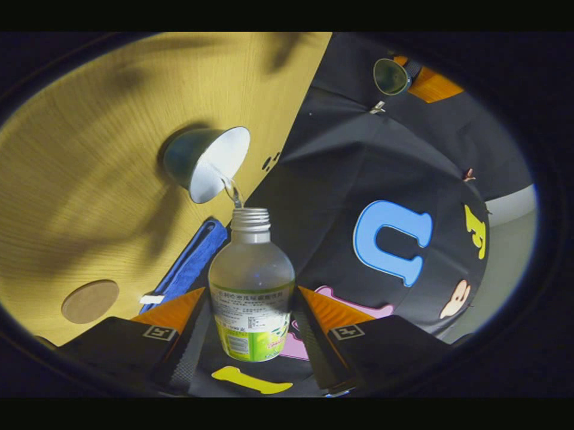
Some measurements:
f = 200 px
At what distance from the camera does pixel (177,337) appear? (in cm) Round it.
roughly 6 cm
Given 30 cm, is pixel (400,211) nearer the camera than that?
nope
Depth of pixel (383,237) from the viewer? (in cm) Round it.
roughly 53 cm
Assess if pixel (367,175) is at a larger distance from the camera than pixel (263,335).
yep
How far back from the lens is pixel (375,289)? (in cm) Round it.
roughly 46 cm
